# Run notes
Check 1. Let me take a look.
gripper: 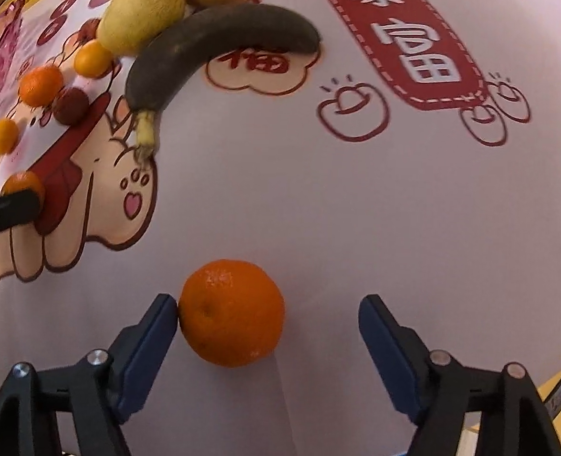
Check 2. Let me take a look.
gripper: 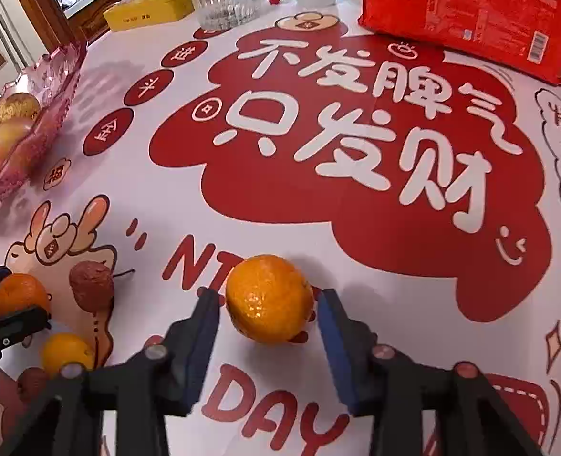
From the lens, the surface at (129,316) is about 15 centimeters away.
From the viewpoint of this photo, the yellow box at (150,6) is 33 centimeters away.
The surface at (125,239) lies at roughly 18 centimeters from the camera.
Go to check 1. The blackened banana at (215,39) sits 16 centimeters from the camera.
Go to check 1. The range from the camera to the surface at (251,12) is 15 centimeters.
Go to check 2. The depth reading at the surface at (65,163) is 23 centimeters.
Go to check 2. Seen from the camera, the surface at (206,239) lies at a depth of 17 centimeters.
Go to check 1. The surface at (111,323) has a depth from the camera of 14 centimeters.
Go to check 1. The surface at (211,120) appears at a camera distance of 16 centimeters.
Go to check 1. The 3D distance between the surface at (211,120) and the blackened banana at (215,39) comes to 6 centimeters.
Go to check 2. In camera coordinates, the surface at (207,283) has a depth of 16 centimeters.
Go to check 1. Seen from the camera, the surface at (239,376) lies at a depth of 13 centimeters.
